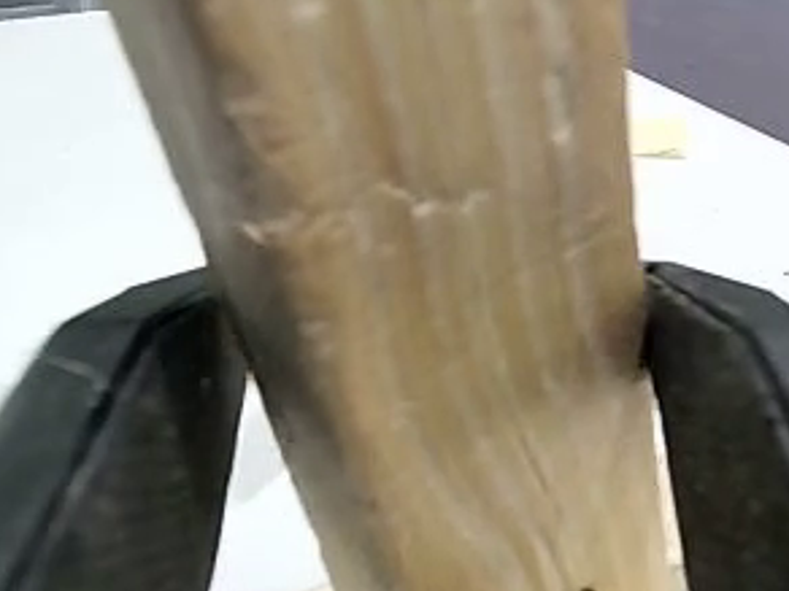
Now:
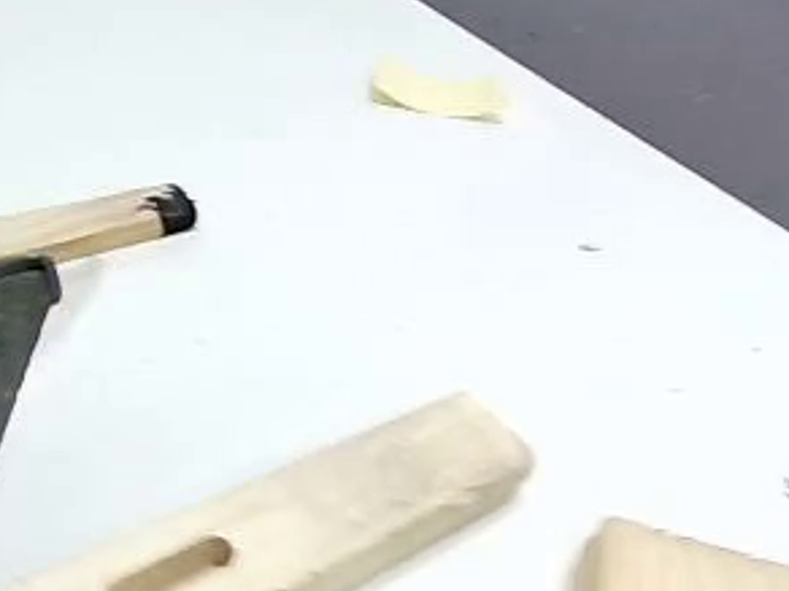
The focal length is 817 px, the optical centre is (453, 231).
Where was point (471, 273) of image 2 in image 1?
hidden
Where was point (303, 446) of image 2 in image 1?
hidden
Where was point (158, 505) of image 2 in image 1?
hidden
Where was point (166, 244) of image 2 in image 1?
hidden
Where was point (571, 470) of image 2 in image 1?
out of view
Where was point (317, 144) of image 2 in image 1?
hidden
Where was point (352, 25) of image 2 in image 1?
hidden
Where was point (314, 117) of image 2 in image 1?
hidden
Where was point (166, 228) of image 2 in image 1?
hidden
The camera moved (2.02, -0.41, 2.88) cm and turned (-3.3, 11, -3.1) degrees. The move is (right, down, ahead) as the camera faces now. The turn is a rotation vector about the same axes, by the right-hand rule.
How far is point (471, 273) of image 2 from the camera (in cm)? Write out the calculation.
In image 1: hidden, so can't triangulate
Depth ≈ 36.2 cm
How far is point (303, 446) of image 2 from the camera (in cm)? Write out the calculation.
In image 1: hidden, so can't triangulate
Depth ≈ 26.8 cm
